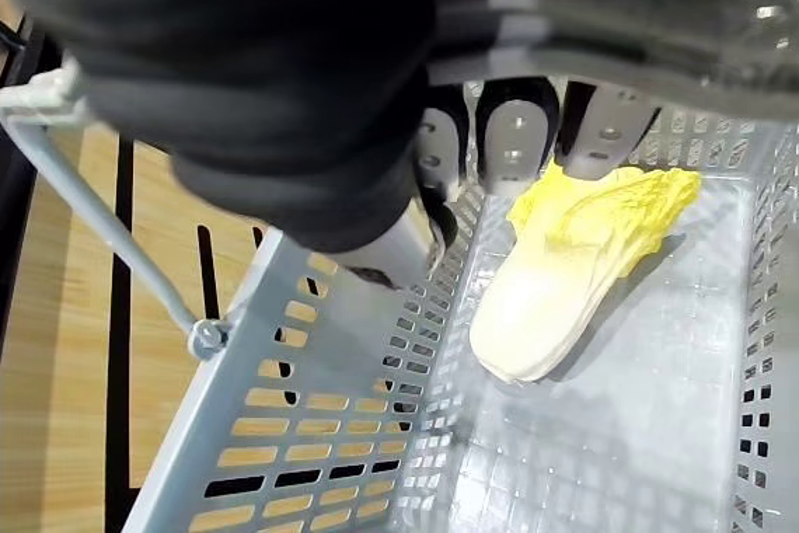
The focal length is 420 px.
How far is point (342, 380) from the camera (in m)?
0.246
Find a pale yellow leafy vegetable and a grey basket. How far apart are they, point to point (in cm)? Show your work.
Pale yellow leafy vegetable: pixel (575, 237), depth ≈ 27.5 cm
Grey basket: pixel (724, 396), depth ≈ 25.0 cm
Gap in the image plane ≈ 12.2 cm
Depth gap = 27.5 - 25.0 = 2.5 cm
Straight-line distance = sqrt(gap in the image plane^2 + depth gap^2) = sqrt(12.2^2 + 2.5^2) = 12.5 cm
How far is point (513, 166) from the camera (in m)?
0.098
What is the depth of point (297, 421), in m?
0.218
